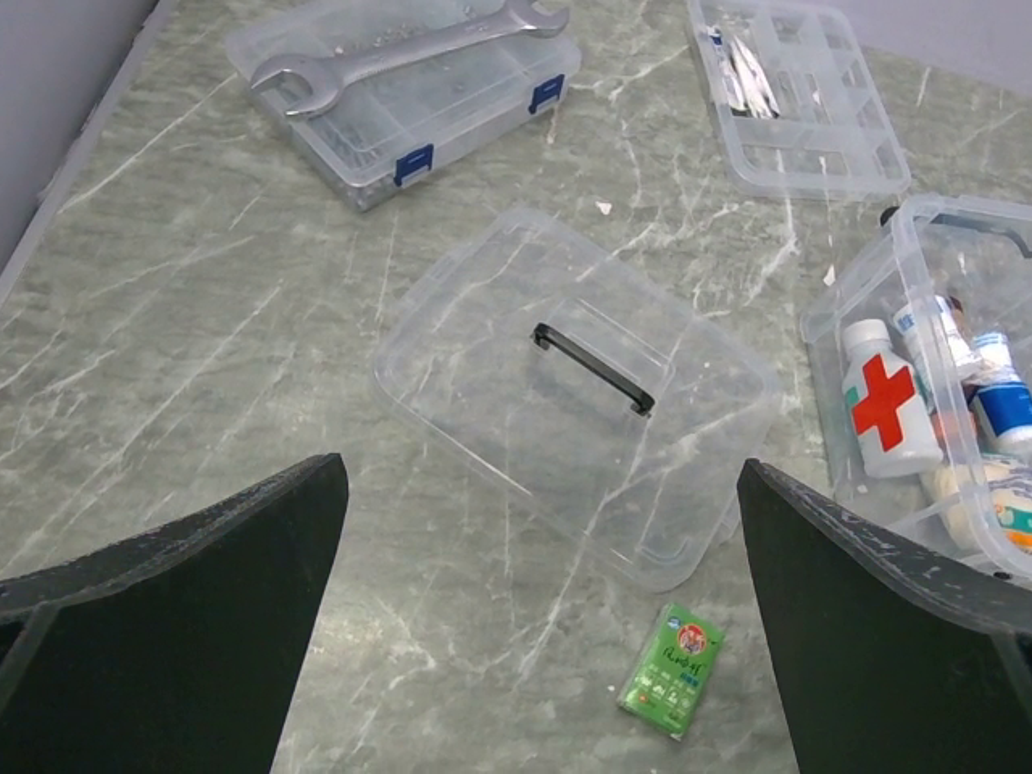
**Question:** Which side edge of the image, right or left, would the spanner reach first if pushed sideways along the shortest route out?
**Answer:** Left.

**Question:** To centre the spanner in view, should the wrist camera pan left or right?
**Answer:** Left.

**Question:** With x increasing toward the image's left edge, which of the white bottle at 900,450 or the green sachet at 663,686 has the larger x?
**Answer:** The green sachet.

**Question:** If the picture were mirrored vertically, on which side of the lid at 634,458 would the white bottle at 900,450 show up, left or right?
**Answer:** Right.

